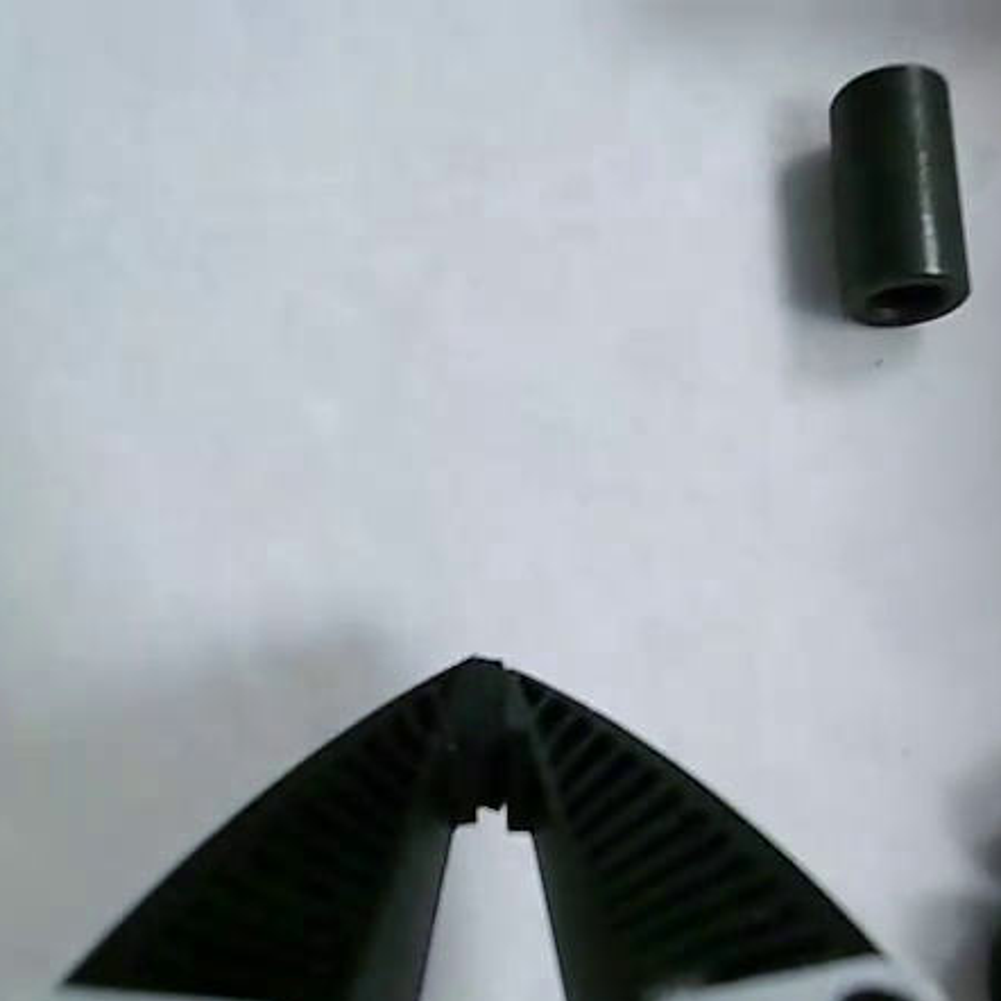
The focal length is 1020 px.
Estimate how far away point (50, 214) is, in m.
0.167
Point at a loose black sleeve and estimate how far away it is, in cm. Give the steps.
Location: (895, 193)
Endpoints: (880, 68), (908, 324)
Apparent size = sqrt((908 - 880)**2 + (324 - 68)**2) = 258 px
Real size ~ 3.9 cm
Distance = focal length * real size / apparent size = 1020 * 3.9 / 258 = 15.4 cm
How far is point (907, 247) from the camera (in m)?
0.151
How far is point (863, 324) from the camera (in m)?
0.163
